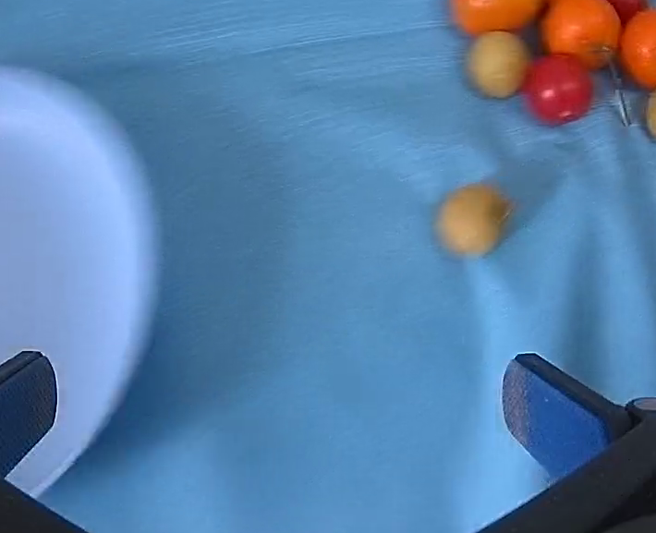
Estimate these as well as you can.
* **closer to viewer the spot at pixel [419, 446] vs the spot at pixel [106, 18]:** The spot at pixel [419, 446].
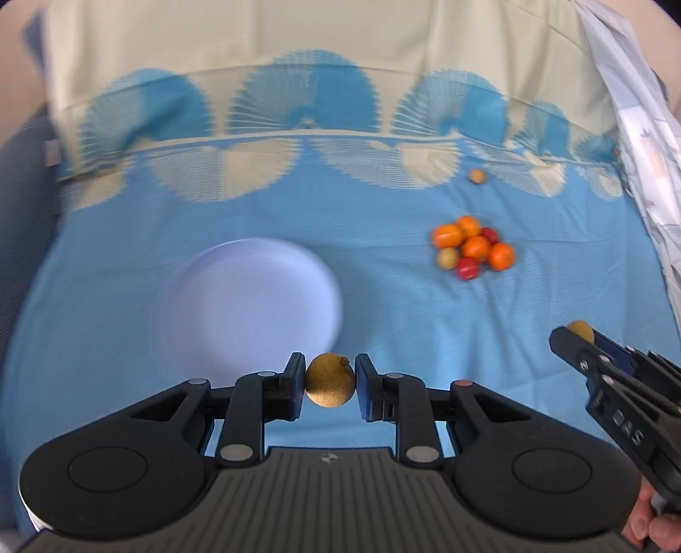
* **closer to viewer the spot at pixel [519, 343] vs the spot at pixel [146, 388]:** The spot at pixel [146, 388].
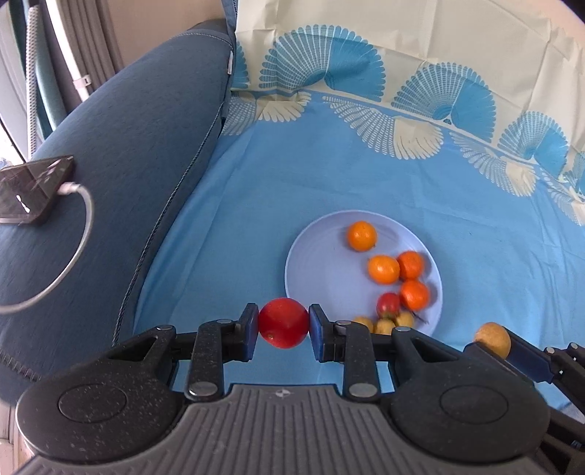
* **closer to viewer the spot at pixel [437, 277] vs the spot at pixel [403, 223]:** The spot at pixel [437, 277].
